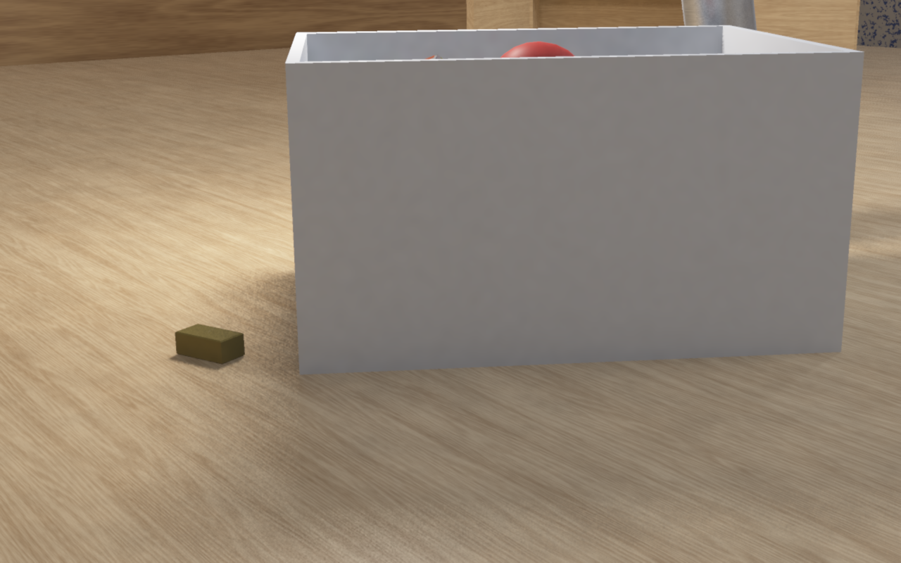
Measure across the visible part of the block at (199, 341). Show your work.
True size: about 5.3 cm
Edge pixels: (175, 336), (244, 351)
Size in pixels = sqrt((244 - 175)^2 + (351 - 336)^2) = 71 px
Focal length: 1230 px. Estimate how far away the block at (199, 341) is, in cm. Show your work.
Distance = focal length * true size / size in pixels = 1230 * 5.3 / 71 = 91.8 cm
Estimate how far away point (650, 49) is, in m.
1.135
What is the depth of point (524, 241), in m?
0.869
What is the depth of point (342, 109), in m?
0.833
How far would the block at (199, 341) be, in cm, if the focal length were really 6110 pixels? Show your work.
Distance = focal length * true size / size in pixels = 6110 * 5.3 / 71 = 456.1 cm
